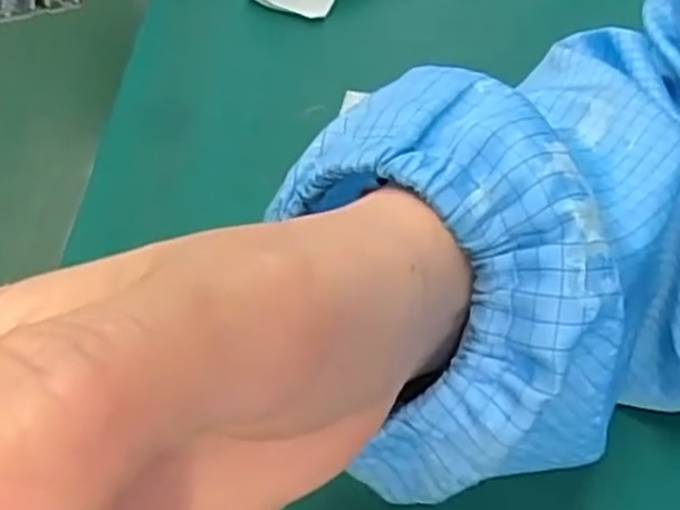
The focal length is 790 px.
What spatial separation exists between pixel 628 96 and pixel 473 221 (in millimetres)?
118

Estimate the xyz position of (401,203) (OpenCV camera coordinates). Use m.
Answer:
(0.013, -0.011, 0.160)

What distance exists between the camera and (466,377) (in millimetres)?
170

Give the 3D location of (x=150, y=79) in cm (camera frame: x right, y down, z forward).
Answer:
(-11.3, -10.5, 46.8)

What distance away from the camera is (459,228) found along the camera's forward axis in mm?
163

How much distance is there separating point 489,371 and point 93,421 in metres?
0.10

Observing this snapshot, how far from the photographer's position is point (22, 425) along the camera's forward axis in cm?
7.5

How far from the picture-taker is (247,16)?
49.3cm

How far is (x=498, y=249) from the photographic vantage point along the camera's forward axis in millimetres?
163

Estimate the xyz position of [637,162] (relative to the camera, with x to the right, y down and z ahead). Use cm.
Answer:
(9.0, -2.8, 23.5)

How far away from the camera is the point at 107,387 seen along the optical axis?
8.1 centimetres

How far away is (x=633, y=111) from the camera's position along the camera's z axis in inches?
9.63

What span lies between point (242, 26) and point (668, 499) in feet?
1.15

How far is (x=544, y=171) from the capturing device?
0.16 m

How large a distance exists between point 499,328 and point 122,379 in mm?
100

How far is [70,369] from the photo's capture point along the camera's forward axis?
0.08 m
